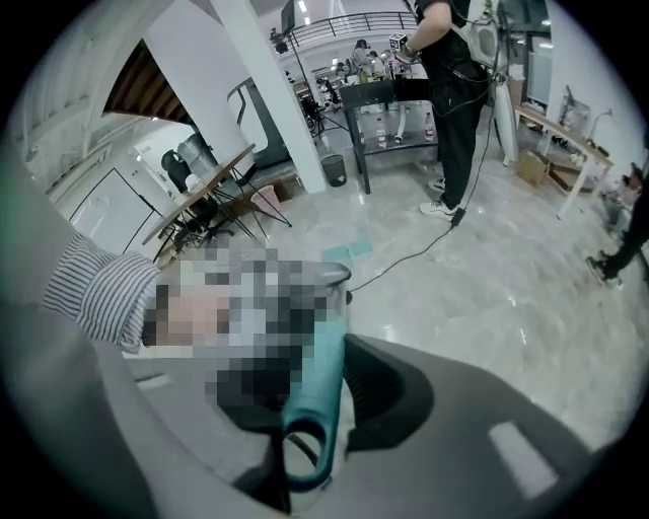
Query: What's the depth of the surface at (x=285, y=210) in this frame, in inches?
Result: ~61.9 in.
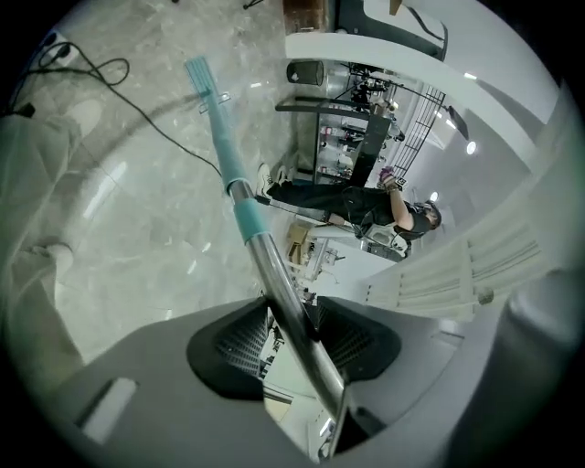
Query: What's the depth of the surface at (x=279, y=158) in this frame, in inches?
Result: ~49.9 in.
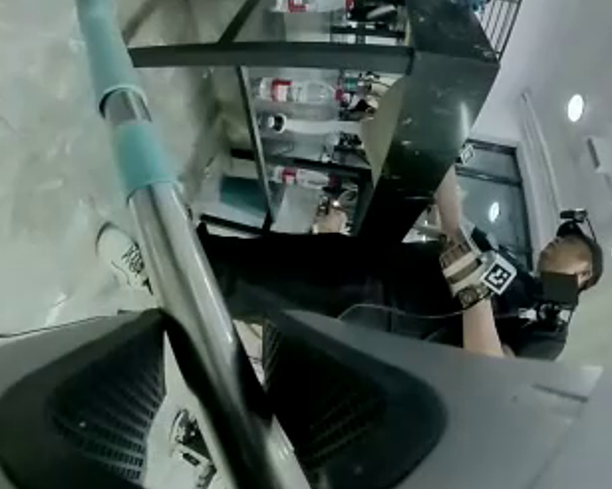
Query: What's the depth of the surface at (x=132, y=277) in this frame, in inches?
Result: ~32.6 in.
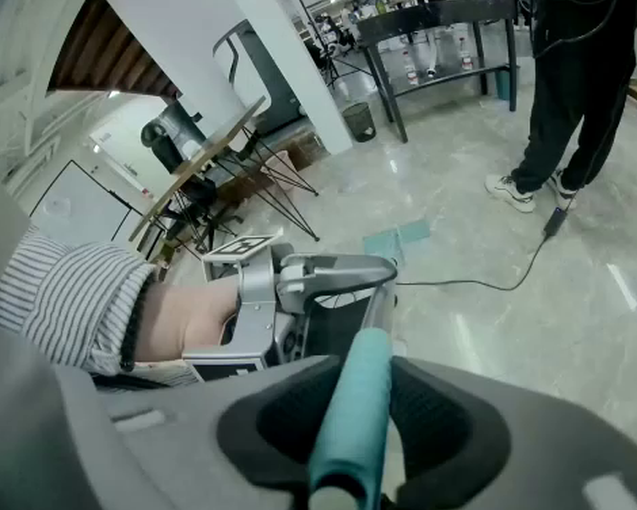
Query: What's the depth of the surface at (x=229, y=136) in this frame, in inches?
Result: ~26.7 in.
